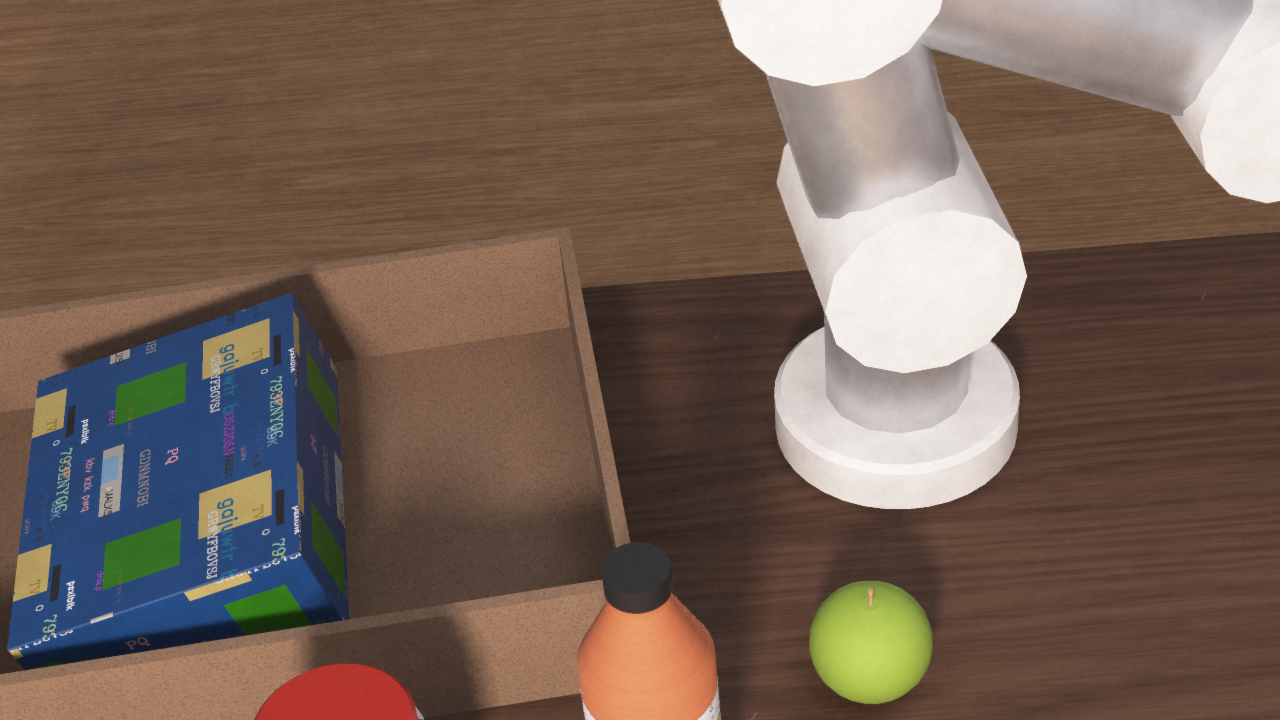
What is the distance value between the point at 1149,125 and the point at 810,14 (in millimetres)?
1977

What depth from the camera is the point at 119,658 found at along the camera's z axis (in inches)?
40.74

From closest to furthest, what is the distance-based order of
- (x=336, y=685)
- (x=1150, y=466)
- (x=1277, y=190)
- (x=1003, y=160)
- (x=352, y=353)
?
(x=336, y=685)
(x=1277, y=190)
(x=1150, y=466)
(x=352, y=353)
(x=1003, y=160)

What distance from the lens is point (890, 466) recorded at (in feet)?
3.782

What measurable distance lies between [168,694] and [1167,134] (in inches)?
81.08

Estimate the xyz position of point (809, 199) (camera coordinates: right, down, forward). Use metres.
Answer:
(0.089, -0.085, 1.099)

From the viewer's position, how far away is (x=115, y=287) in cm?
273.7

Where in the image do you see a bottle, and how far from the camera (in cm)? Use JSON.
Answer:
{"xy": [646, 646], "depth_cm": 90.3}

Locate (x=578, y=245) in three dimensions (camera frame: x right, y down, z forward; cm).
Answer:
(-8.0, -15.0, 272.9)

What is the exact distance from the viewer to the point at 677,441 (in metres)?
1.230

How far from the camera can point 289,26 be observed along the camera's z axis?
3.191 meters

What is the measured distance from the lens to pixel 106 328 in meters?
1.261

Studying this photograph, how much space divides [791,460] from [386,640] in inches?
10.86

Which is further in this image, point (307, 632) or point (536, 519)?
point (536, 519)

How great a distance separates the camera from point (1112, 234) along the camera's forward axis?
2663mm

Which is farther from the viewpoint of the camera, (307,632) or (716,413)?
(716,413)

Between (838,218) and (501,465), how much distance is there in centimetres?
26.9

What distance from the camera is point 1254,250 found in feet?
4.337
